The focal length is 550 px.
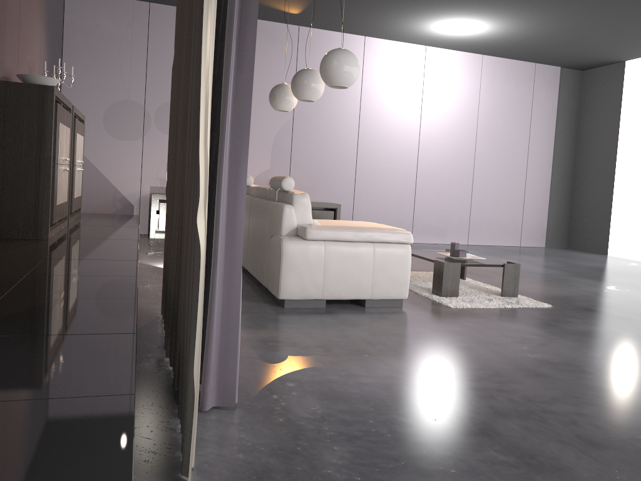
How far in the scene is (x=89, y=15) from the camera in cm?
693

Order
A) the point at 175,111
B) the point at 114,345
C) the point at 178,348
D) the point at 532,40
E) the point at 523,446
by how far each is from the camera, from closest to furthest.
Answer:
1. the point at 114,345
2. the point at 523,446
3. the point at 178,348
4. the point at 175,111
5. the point at 532,40

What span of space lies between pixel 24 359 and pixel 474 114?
8155mm

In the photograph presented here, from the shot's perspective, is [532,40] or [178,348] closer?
[178,348]

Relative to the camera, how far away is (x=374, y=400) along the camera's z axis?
2.14m

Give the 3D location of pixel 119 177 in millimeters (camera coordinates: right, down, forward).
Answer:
(-2595, -459, 7172)

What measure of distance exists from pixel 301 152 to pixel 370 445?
6.35 meters

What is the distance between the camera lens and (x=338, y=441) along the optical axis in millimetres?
1780

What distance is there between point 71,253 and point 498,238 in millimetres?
7180

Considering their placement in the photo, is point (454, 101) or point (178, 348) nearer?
point (178, 348)

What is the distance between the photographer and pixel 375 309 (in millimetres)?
3752

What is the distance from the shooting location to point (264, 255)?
3.95 metres

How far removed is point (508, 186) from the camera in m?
9.01

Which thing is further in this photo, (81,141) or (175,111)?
(81,141)

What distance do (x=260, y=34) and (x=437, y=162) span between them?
328cm

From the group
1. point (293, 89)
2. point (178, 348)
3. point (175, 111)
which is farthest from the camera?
point (293, 89)

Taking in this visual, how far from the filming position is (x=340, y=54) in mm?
4087

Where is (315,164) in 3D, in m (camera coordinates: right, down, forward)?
(-0.07, -0.70, 7.98)

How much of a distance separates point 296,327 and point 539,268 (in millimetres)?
4259

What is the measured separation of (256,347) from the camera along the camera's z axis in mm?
2711

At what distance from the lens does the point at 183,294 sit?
1801 millimetres

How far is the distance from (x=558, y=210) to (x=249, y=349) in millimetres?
8030

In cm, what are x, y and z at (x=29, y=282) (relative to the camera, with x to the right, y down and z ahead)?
(-129, 31, 245)
